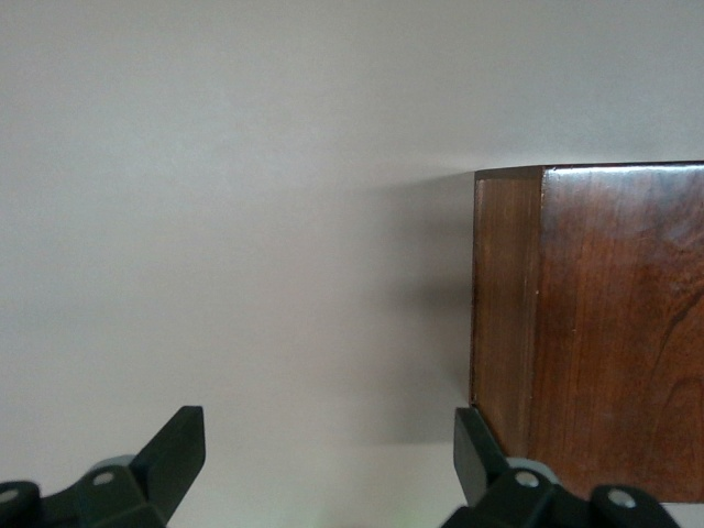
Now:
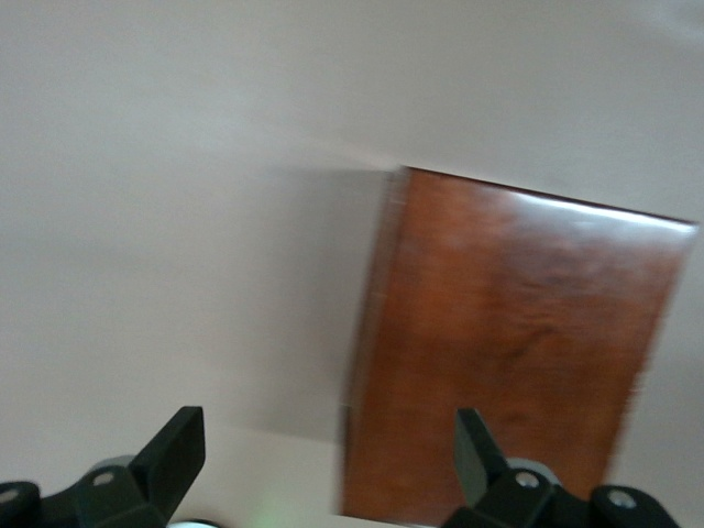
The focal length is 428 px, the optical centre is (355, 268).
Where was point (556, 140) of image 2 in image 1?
[634, 103]
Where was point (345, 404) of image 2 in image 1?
[472, 401]
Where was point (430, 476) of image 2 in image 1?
[609, 455]
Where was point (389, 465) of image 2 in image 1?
[568, 452]
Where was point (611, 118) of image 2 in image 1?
[687, 68]
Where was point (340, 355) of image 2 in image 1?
[457, 356]
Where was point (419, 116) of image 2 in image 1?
[496, 109]
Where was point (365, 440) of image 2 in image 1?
[541, 432]
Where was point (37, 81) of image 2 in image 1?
[127, 156]
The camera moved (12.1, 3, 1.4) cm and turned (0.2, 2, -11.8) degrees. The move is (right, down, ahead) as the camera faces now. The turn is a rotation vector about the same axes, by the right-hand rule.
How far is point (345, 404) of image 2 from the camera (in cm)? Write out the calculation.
Match in image 1: (472, 401)
Lens distortion: small
Without the rotation = (472, 401) rotated by (-0.2, -2, 11.8) degrees = (427, 421)
Shift in x = 427 - 345 = 82 px
Pixels from centre = 427 - 355 = 72 px
Depth = (focal length * move right - pixels from centre * move ahead) / shift = (428 * 12.1 - 72 * 1.4) / 82 = (5178.8 - 100.8) / 82 = 5078 / 82 = 61.9 cm
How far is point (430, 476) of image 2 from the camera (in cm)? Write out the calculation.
Match in image 1: (609, 455)
Lens distortion: small
Without the rotation = (609, 455) rotated by (-0.2, -2, 11.8) degrees = (547, 499)
Shift in x = 547 - 430 = 117 px
Pixels from centre = 547 - 355 = 192 px
Depth = (focal length * move right - pixels from centre * move ahead) / shift = (428 * 12.1 - 192 * 1.4) / 117 = (5178.8 - 268.8) / 117 = 4910 / 117 = 42.0 cm
